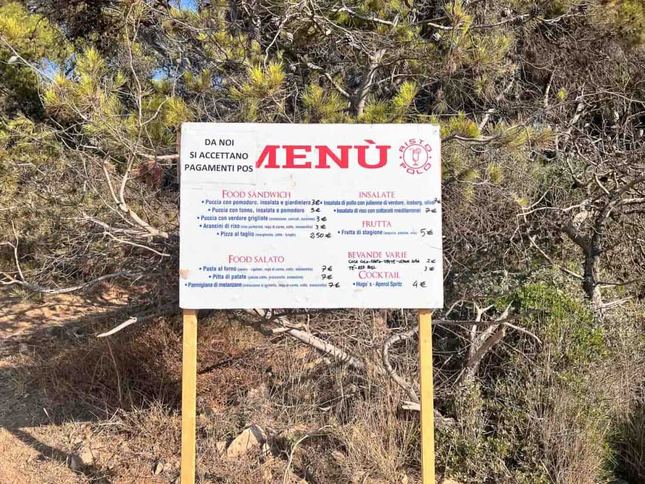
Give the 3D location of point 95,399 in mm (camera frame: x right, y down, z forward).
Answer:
(-1994, 1379, 4215)

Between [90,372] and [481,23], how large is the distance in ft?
16.9

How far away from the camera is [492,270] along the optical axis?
15.8 ft

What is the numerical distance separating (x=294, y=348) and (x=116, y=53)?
362cm

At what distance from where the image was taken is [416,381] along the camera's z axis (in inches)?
153

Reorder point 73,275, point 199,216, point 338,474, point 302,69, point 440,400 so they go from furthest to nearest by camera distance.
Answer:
point 73,275 → point 302,69 → point 440,400 → point 338,474 → point 199,216

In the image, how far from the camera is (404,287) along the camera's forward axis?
2789 millimetres

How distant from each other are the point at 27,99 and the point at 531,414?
779 cm

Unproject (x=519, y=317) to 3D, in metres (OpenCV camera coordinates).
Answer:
(1.63, 0.62, 3.96)

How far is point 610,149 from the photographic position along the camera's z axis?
518 centimetres

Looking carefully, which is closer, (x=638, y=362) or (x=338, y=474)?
(x=338, y=474)

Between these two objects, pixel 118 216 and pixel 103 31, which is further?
pixel 103 31

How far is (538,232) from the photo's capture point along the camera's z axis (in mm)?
5203

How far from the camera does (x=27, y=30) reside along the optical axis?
3439mm

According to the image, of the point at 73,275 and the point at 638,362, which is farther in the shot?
the point at 73,275

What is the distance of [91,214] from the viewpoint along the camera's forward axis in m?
4.02

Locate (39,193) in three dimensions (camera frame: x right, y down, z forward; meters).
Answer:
(-2.34, -0.40, 3.97)

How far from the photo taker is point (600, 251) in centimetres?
488

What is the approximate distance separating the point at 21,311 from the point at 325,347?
480cm

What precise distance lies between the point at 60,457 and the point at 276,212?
8.52ft

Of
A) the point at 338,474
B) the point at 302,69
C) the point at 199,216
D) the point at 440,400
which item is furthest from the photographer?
the point at 302,69

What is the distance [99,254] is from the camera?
4035mm

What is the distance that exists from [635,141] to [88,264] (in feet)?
19.3
